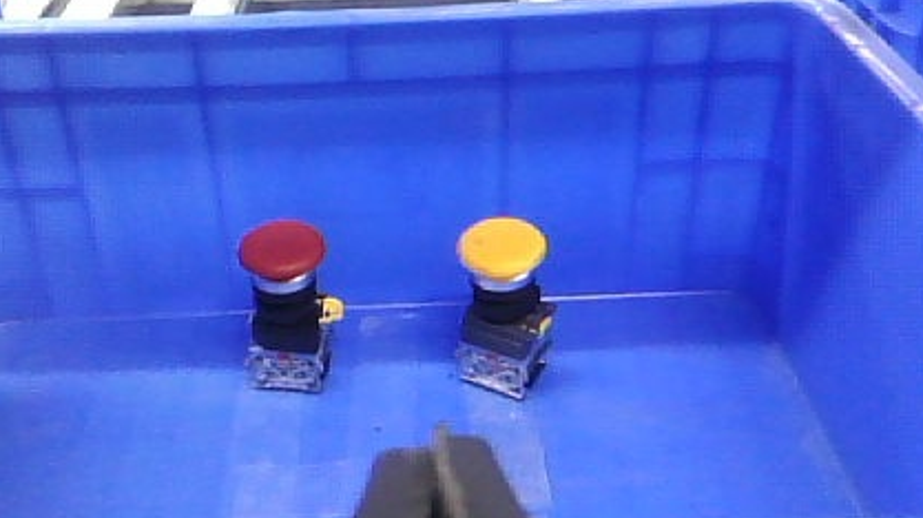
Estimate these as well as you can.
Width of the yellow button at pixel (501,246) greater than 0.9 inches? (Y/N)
Y
